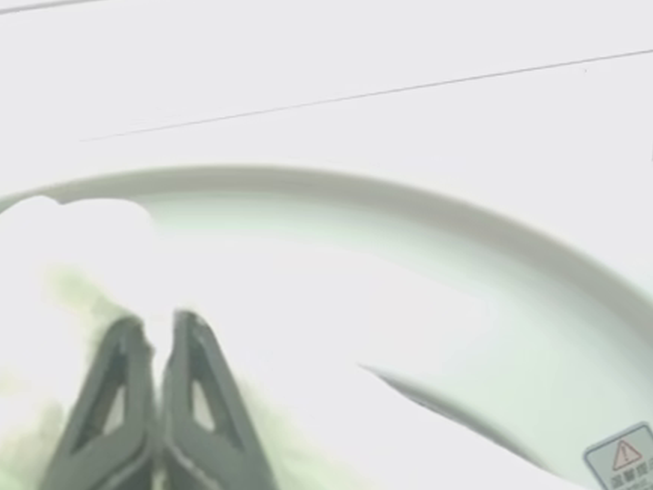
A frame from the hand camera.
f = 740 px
Between point (404,181) and point (68,260), the one more in the foreground is point (68,260).
In this image, the depth of point (600,65) is roughly 10.2 in.
Between point (376,180) and point (531,397), the greater distance from the camera belongs to point (531,397).
